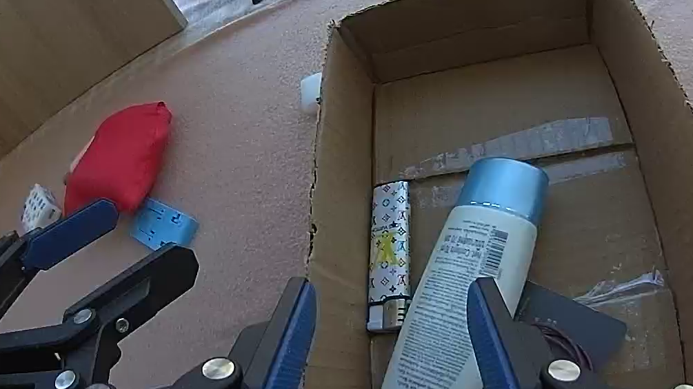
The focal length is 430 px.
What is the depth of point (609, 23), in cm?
20.7
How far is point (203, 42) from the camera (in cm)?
40.2
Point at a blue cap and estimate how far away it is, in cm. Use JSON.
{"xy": [504, 184], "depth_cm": 19.3}
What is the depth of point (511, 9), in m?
0.230
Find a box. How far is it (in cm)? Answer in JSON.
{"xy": [546, 66], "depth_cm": 24.4}
